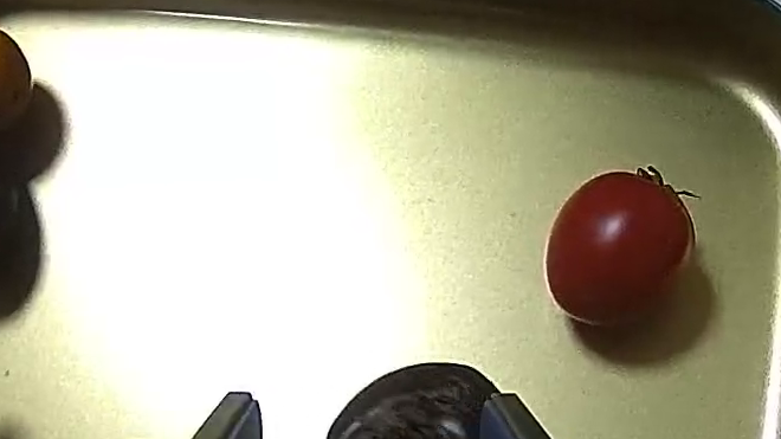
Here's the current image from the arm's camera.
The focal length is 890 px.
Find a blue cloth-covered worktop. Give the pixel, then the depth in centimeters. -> This photo doesn't show any blue cloth-covered worktop.
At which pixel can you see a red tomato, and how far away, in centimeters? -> <613, 243>, 19.9 cm
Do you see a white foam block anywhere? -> no
